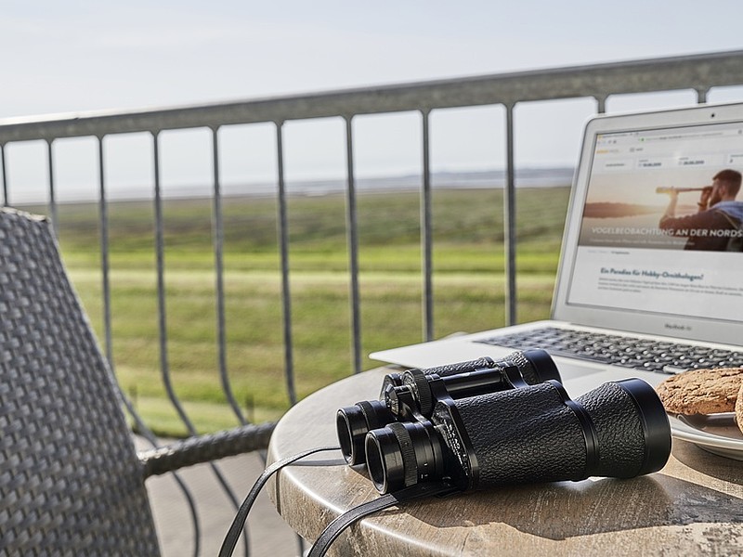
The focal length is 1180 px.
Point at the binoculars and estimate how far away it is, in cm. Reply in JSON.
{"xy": [503, 426], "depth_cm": 60.5}
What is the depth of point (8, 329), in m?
0.853
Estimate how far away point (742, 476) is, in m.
0.632
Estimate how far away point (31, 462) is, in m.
0.836
